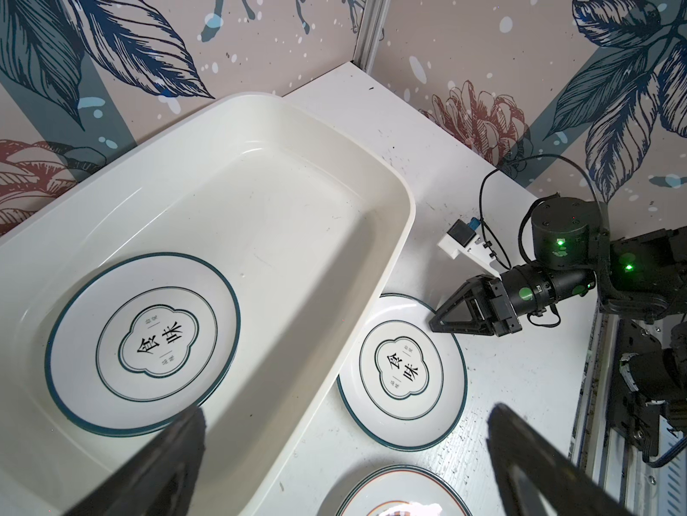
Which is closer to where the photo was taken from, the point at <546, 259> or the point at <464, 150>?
the point at <546, 259>
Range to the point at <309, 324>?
about 38.9 cm
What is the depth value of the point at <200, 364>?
about 32.2 cm
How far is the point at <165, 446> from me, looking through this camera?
about 7.6 cm
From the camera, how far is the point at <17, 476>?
about 20.9 cm
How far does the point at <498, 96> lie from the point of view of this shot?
about 61.0 cm
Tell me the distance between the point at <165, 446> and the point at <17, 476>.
about 24.7 cm
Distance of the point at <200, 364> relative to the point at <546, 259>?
about 41.0 cm
